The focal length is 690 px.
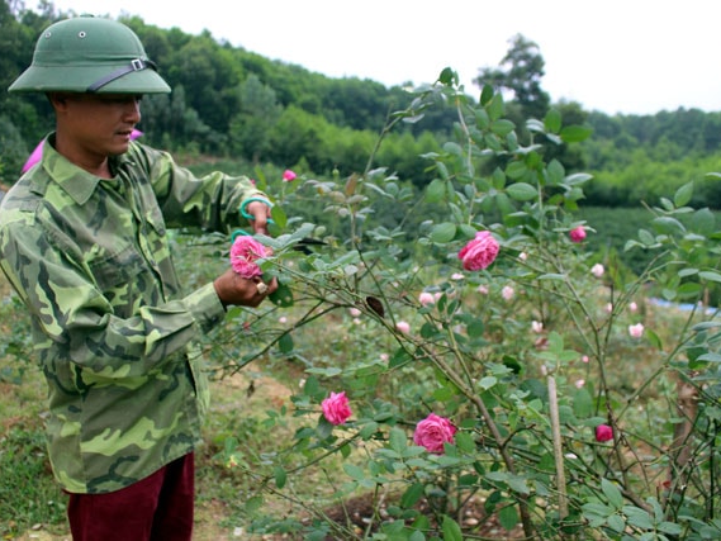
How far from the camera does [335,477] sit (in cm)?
303

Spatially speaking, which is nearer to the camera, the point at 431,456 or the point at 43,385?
the point at 431,456

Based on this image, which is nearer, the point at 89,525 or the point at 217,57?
the point at 89,525

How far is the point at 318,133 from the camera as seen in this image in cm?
1376

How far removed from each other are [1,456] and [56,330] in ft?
5.56

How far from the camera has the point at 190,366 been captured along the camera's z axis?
5.57 feet

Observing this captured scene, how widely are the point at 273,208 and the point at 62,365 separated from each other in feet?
1.89

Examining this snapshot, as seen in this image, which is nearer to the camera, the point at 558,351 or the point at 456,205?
the point at 558,351

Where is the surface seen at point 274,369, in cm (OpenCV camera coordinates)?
(-52, 60, 416)

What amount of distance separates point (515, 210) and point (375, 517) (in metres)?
0.93

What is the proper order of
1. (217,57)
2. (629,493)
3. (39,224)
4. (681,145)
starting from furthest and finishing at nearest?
(681,145), (217,57), (629,493), (39,224)

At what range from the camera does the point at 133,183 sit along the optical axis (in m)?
1.72

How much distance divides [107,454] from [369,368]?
619 mm

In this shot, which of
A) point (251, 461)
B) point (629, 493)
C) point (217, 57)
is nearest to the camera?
point (629, 493)

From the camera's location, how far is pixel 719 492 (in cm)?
155

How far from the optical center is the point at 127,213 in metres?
1.62

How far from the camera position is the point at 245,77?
12568 mm

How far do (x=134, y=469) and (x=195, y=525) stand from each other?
1.14m

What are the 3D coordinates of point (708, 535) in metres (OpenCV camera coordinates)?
(0.69, 0.53, 1.37)

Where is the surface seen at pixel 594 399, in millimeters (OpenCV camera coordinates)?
(736, 406, 2167)

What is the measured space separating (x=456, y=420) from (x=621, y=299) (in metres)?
0.89

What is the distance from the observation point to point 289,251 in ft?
4.42

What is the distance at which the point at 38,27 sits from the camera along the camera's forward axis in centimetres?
384
